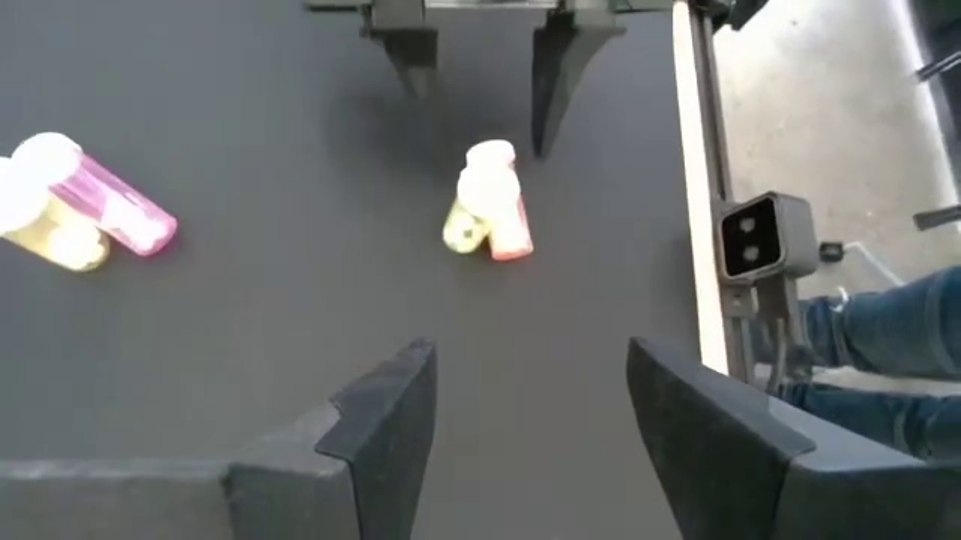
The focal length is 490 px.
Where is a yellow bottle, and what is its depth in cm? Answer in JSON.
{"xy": [41, 224], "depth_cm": 18.9}
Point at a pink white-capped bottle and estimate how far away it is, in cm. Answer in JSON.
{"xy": [48, 156], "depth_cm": 21.2}
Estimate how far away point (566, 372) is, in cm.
26.7
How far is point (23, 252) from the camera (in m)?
0.218
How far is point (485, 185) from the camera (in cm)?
21.5
